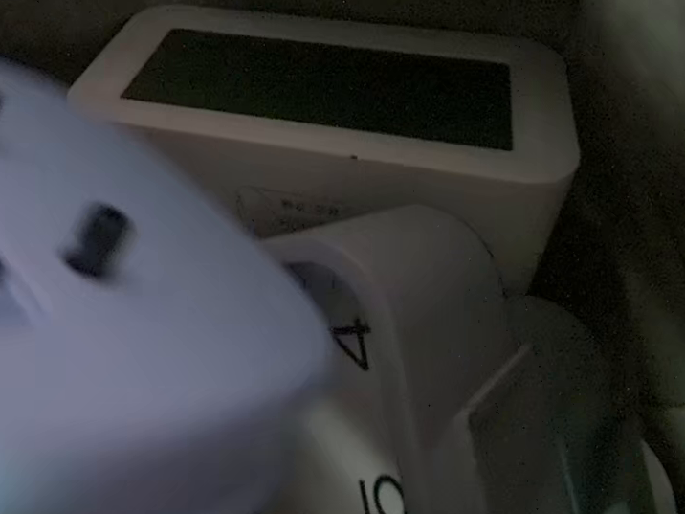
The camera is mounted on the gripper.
Depth to the point at column 477, row 169, please. Use centimetres. The point at column 477, row 169 lies at roughly 15.8 centimetres from the camera.
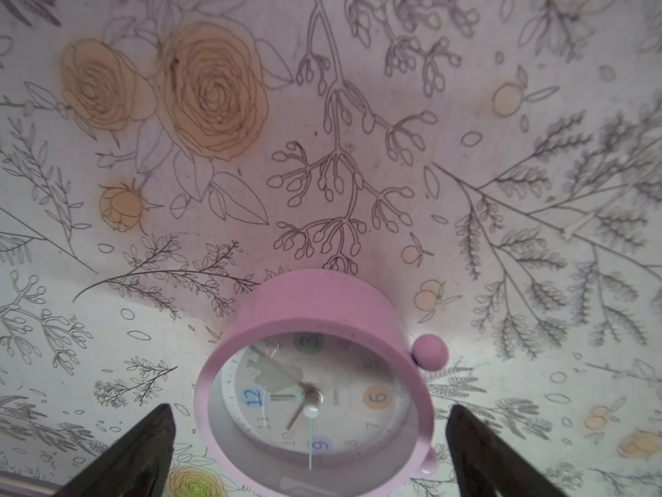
Depth to the point at column 198, row 86, please. Use centimetres. The point at column 198, row 86 lies at roughly 9.5 centimetres from the camera.
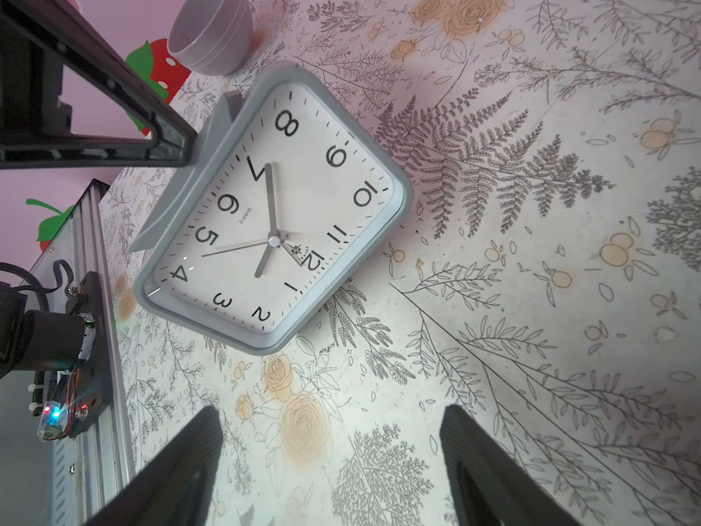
Depth to the point at column 532, row 195, please. Use centimetres. The point at column 532, row 195 lies at roughly 17.8 centimetres from the camera.
